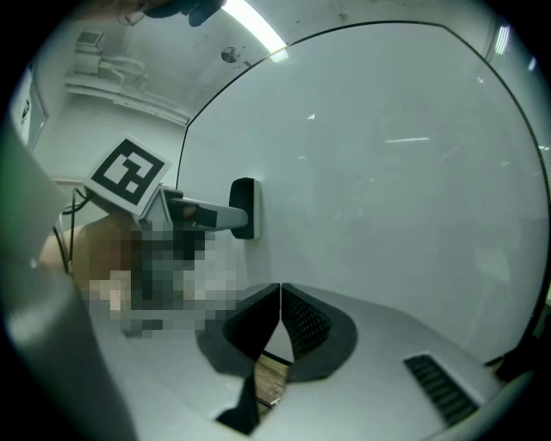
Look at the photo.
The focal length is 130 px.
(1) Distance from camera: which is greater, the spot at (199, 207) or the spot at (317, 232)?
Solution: I'd go with the spot at (317, 232).
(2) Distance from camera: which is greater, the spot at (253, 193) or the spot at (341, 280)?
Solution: I'd go with the spot at (253, 193).
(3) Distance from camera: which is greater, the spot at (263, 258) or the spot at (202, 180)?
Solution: I'd go with the spot at (202, 180).
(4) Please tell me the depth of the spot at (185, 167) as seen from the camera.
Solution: The spot at (185, 167) sits about 46.1 centimeters away.
